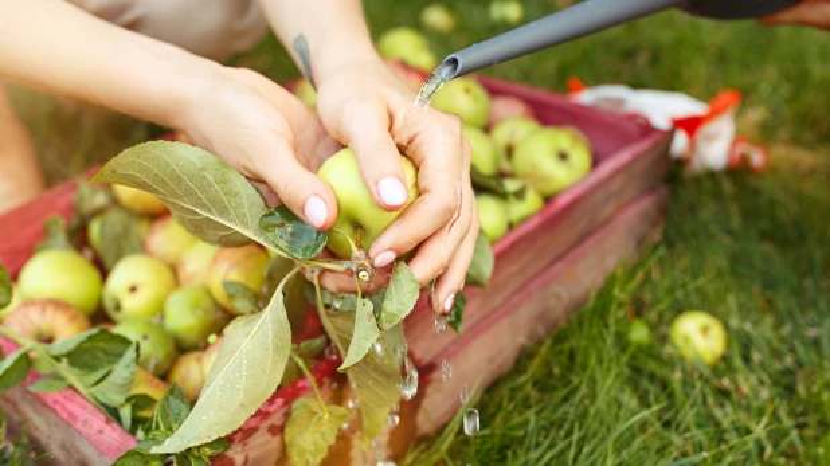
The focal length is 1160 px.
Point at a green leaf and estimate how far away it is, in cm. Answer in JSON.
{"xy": [192, 190], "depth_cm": 65.1}
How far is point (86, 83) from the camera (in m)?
0.745
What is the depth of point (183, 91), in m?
0.712
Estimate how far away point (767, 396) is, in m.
0.874
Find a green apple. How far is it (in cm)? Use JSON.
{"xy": [359, 202], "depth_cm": 64.2}
